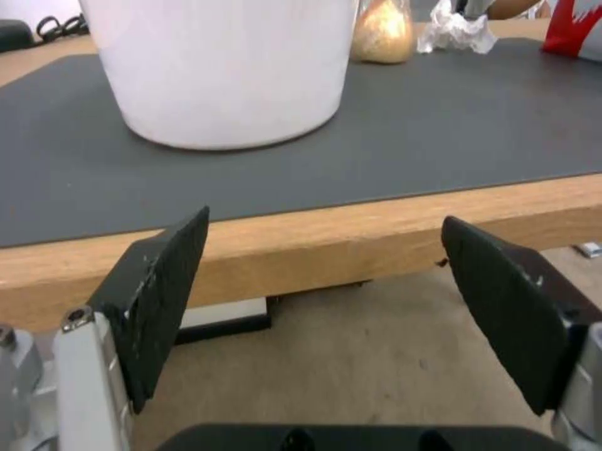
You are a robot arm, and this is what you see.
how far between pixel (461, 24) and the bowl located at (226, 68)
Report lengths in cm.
41.8

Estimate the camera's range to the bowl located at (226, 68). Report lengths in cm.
17.7

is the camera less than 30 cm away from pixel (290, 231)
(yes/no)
Yes

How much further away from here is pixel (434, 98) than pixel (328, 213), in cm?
13.5

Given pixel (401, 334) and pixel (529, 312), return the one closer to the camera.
pixel (529, 312)

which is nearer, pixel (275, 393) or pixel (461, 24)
pixel (461, 24)

